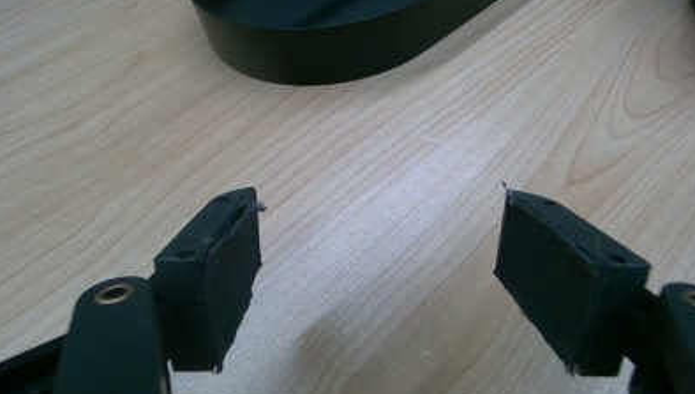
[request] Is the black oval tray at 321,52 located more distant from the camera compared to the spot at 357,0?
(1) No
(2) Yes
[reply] 1
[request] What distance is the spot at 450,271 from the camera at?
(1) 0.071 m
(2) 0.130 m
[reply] 2
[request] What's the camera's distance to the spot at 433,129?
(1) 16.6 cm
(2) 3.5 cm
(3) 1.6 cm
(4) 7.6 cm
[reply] 1
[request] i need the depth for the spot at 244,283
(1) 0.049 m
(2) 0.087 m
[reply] 2
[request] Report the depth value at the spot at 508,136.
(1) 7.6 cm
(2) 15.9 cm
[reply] 2
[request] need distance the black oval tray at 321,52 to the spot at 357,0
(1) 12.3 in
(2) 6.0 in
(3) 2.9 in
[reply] 3
